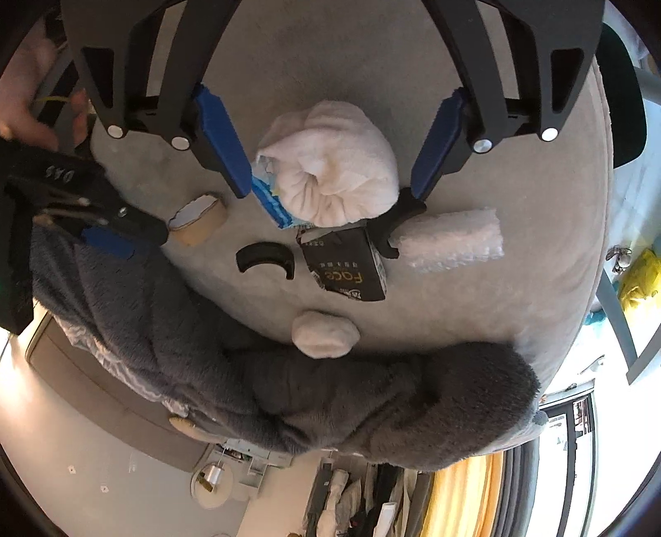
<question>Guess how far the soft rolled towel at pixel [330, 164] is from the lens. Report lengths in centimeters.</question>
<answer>Roughly 10cm.</answer>
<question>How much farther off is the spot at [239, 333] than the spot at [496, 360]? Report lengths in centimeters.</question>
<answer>Roughly 14cm.</answer>
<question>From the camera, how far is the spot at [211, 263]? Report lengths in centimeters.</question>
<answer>Roughly 26cm.</answer>
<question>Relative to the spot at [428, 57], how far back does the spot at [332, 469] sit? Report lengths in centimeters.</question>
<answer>Roughly 135cm.</answer>
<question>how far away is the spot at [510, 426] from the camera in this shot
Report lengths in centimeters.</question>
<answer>Roughly 15cm.</answer>
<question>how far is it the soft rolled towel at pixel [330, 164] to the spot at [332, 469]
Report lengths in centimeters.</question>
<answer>Roughly 208cm.</answer>
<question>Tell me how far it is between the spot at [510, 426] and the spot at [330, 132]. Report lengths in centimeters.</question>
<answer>Roughly 27cm.</answer>
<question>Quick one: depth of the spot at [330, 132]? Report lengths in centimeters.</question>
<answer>Roughly 9cm.</answer>
